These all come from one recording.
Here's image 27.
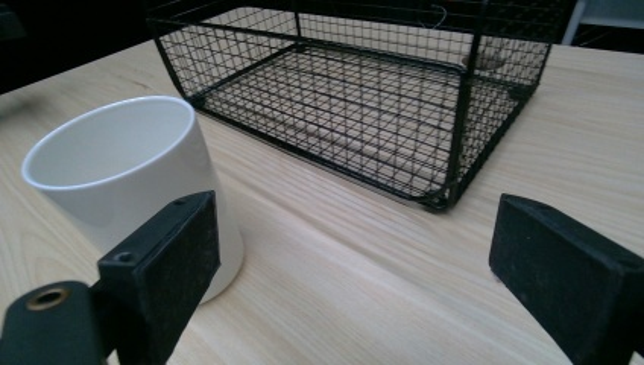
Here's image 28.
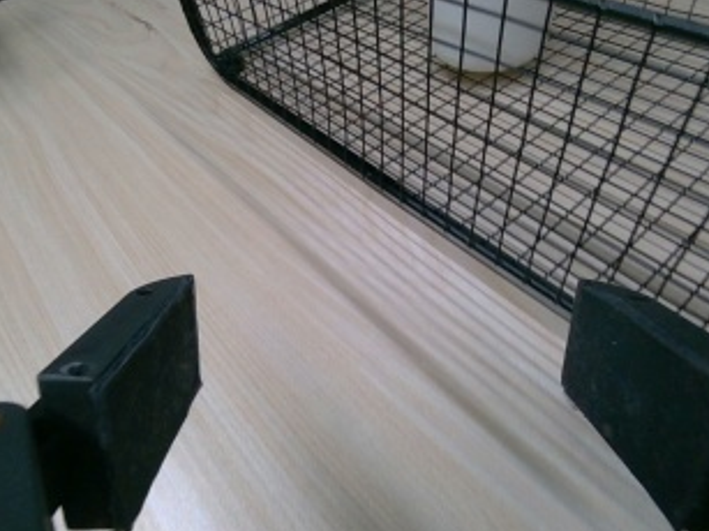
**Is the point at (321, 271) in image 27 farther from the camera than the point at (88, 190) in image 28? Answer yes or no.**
No

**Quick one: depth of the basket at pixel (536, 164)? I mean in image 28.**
232 millimetres

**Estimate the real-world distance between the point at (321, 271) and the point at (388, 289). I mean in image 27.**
41 millimetres

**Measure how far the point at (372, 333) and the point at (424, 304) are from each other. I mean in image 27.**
33 millimetres

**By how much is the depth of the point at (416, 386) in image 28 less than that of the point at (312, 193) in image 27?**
82 millimetres

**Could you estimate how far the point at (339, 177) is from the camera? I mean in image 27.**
267 millimetres

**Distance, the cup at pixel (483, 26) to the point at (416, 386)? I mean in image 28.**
186 millimetres

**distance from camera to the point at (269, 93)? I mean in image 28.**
298 millimetres

